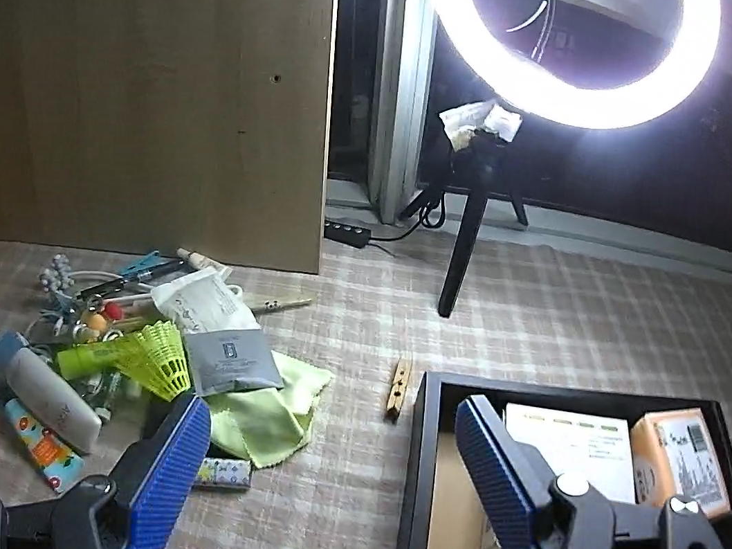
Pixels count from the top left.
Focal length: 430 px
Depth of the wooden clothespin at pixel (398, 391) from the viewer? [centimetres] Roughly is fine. 35 centimetres
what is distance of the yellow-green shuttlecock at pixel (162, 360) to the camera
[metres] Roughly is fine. 0.32 metres
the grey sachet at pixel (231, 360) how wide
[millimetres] 72 millimetres
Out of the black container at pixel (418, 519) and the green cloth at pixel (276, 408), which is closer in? The black container
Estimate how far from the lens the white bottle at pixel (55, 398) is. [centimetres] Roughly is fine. 30 centimetres
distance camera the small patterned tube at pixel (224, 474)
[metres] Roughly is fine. 0.29 metres
